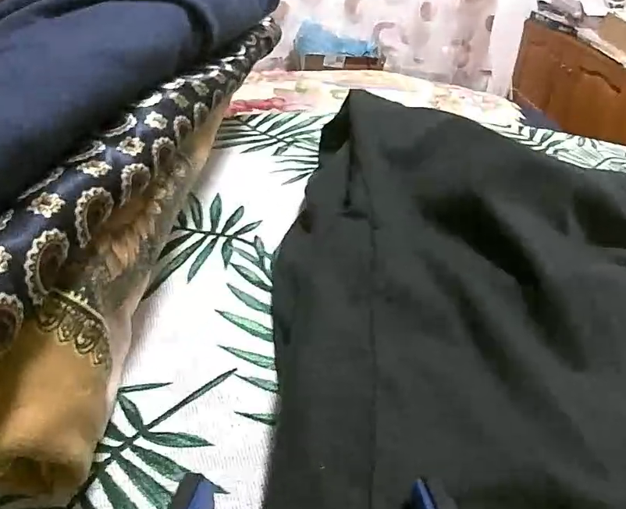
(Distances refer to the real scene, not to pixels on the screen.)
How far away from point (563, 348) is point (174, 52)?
0.552 ft

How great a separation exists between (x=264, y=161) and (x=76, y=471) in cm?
19.4

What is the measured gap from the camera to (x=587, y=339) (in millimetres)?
152

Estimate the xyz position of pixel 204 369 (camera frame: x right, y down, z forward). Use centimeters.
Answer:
(-3.4, 3.5, 14.6)

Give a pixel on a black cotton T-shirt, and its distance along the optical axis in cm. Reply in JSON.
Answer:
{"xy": [557, 344], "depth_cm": 15.0}

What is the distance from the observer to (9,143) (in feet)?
0.298

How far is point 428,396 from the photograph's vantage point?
0.432 feet

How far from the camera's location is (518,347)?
146 millimetres

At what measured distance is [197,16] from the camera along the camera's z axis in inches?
6.57

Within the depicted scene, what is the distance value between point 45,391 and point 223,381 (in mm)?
61

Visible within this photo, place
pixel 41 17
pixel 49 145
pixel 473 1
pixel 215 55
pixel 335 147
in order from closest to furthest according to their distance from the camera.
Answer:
pixel 49 145, pixel 41 17, pixel 215 55, pixel 335 147, pixel 473 1

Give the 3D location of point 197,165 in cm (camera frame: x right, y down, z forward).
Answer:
(-4.4, -3.6, 18.3)

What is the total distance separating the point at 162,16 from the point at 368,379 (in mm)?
138

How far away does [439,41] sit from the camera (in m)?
1.897

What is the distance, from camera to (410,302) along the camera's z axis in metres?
0.156

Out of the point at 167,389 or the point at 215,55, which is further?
the point at 215,55

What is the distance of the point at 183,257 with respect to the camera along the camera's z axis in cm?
19.2

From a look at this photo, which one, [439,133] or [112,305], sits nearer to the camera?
[112,305]
